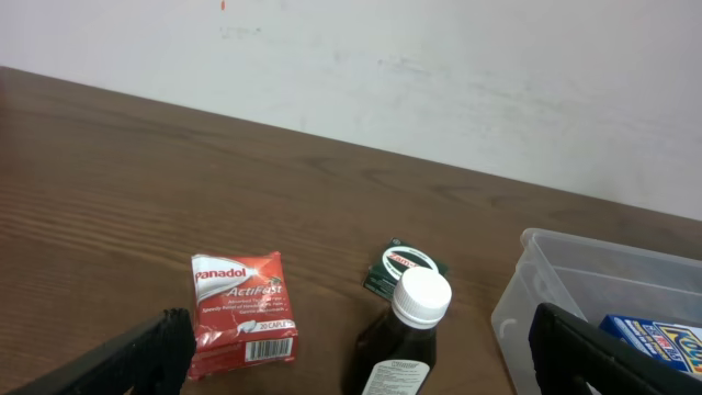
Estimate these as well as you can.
**So how far away from us is point <298, 132> in this picture (cm)? Answer in JSON.**
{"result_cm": 60.5}

**Compute the depth of point <210, 54> in camera coordinates. Answer in cm. Answer in JSON.**
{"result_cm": 54.3}

**Tell me how far it is between point <217, 138> and point <298, 132>. Answer in cm. Answer in JSON.**
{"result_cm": 13.7}

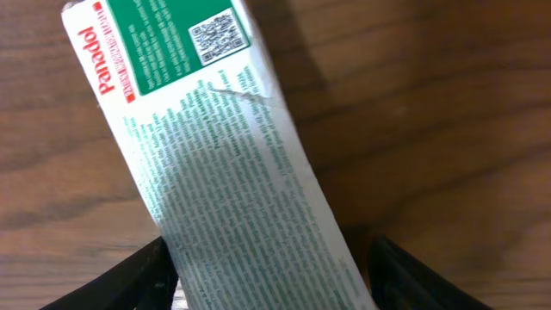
**So how far away from us is point <130, 247> in this picture (cm)? Answer in JSON.**
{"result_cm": 11.0}

**Compute the depth of point <479, 133> in camera coordinates. Answer in cm. Answer in JSON.**
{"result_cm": 9.5}

**Tell me how far it is between point <350, 55> and point <479, 133>. Answer in cm. Answer in JSON.**
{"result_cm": 5.2}

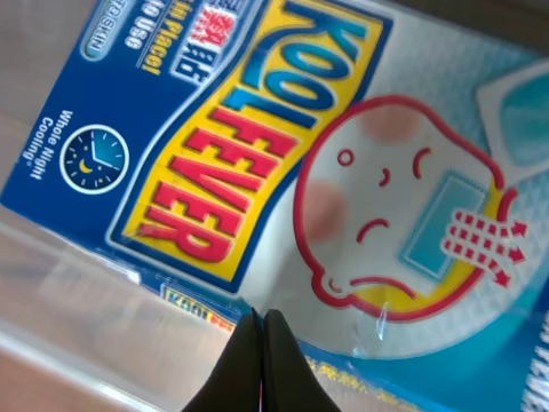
**So how far away from us is point <89, 367> in this picture (cm)? Answer in JSON.**
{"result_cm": 24.0}

**Compute the depth of point <268, 63> in camera coordinates. Answer in cm. Answer in JSON.**
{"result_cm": 12.0}

**Tell me how far it is between point <507, 31> and point <268, 63>. Answer in cm. Answer in JSON.**
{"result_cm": 8.5}

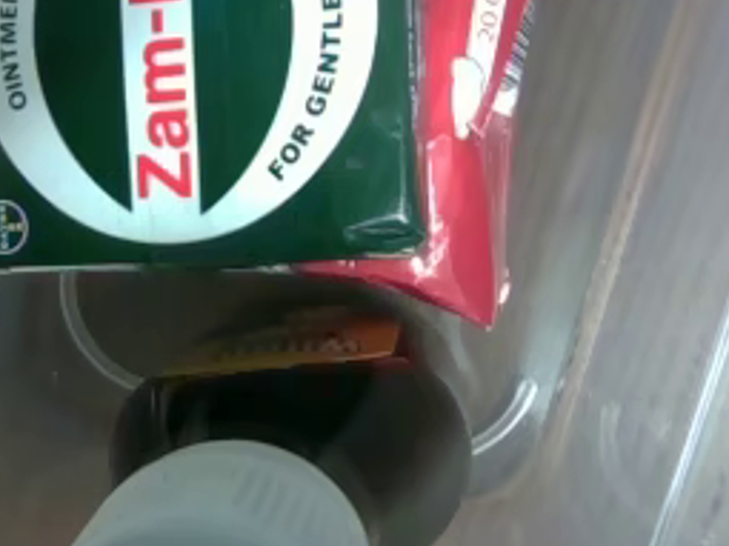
**So how far away from us is point <81, 201> in this picture (cm)? Answer in JSON.**
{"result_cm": 12.2}

**Compute the depth of point <64, 244> in camera coordinates. Answer in cm. Answer in JSON.**
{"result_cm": 12.3}

**Tell me how far it is between point <75, 235> and point <172, 104>. Answer in cm. Answer in JSON.**
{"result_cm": 2.2}

